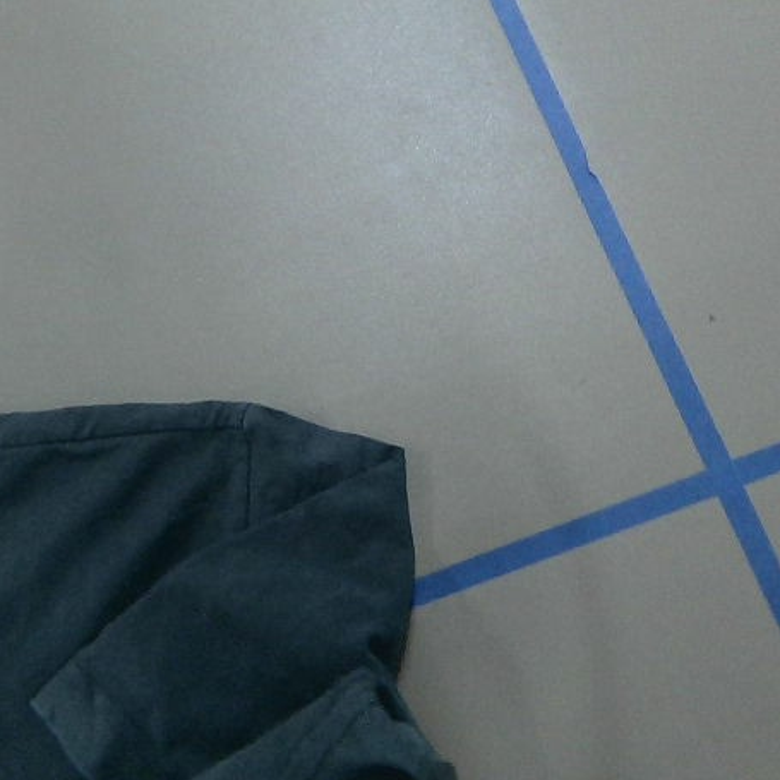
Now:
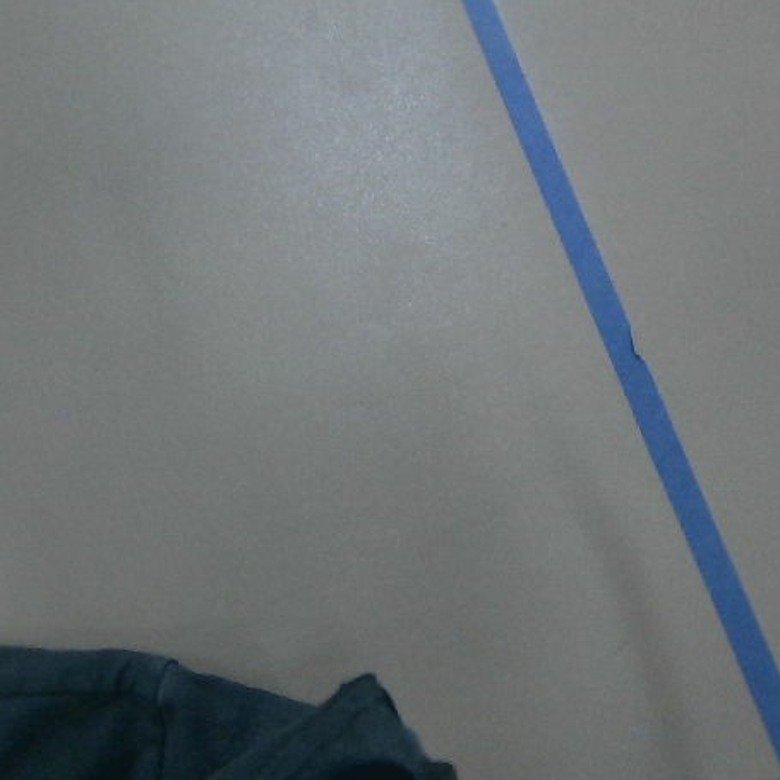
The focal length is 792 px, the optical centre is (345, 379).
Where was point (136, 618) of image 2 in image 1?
[226, 381]
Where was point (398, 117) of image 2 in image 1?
[405, 11]
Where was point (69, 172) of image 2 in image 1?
[162, 72]
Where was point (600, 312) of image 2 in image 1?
[563, 144]
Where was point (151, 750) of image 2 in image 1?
[241, 462]
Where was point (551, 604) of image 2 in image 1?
[527, 355]
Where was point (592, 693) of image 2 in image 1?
[558, 416]
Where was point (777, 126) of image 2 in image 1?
out of view
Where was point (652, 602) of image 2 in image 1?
[603, 350]
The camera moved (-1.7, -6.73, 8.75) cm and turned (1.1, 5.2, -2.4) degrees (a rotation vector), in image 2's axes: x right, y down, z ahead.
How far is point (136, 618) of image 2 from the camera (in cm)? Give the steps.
In image 1: (226, 381)
Lens distortion: small
With the camera's turn undone = (226, 381) rotated by (-1.1, -5.2, 2.4) degrees = (151, 390)
Shift in y = 390 - 618 = -228 px
Pixels from centre = 390 - 379 = 11 px
Depth = (focal length * move down - pixels from centre * move ahead) / shift = (792 * (-6.73) - 11 * 8.75) / (-228) = (-5330.16 - 96.25) / (-228) = -5426.41 / (-228) = 23.8 cm
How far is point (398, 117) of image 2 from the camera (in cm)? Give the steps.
In image 1: (405, 11)
Lens distortion: small
With the camera's turn undone = (405, 11) rotated by (-1.1, -5.2, 2.4) degrees = (348, 32)
Shift in y = 32 - 117 = -85 px
Pixels from centre = 32 - 379 = -347 px
Depth = (focal length * move down - pixels from centre * move ahead) / shift = (792 * (-6.73) - (-347) * 8.75) / (-85) = (-5330.16 - (-3036.25)) / (-85) = -2293.91 / (-85) = 27.0 cm
